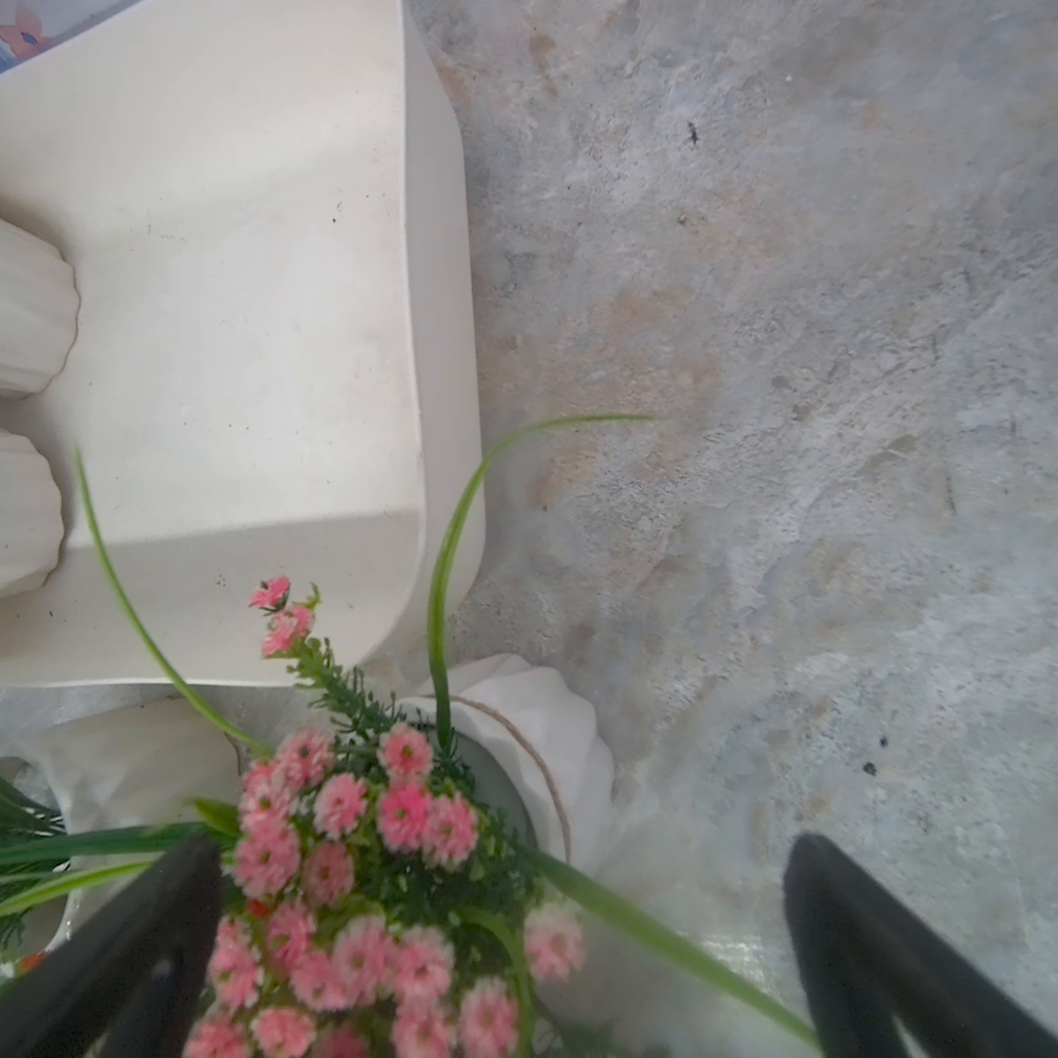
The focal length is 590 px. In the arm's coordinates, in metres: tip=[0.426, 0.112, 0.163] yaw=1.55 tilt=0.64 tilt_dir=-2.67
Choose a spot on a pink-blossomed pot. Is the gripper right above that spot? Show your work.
Pink-blossomed pot: pixel (522, 689)
Where the gripper would land: (641, 699)
Offset right in the image ≈ -0.034 m
Offset up in the image ≈ 0.008 m
Image right, in the arm's axes = (cos(yaw), sin(yaw)) = (cos(1.55), sin(1.55)) = (0.021, 1.000)
Image up, in the arm's axes = (-sin(yaw), cos(yaw)) = (-1.000, 0.021)
Move = offset right × image right + offset up × image up = -0.034 × (0.021, 1.000) + 0.008 × (-1.000, 0.021) = (-0.009, -0.034) m
Goal = tip + move = (0.426, 0.112) + (-0.009, -0.034) = (0.417, 0.078) m
Length of the move = √((-0.009)² + (-0.034)²) = 0.035 m
Lined up (within 0.02 m)? 0.035 ≥ 0.02, so no
